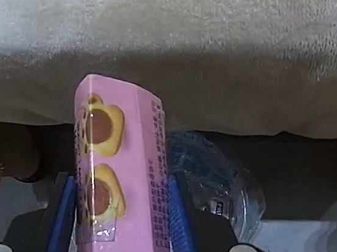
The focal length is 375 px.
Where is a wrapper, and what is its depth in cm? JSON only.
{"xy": [119, 177], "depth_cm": 11.3}
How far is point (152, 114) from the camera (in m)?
0.13
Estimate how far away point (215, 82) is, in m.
0.25
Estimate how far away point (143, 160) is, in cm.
11.8
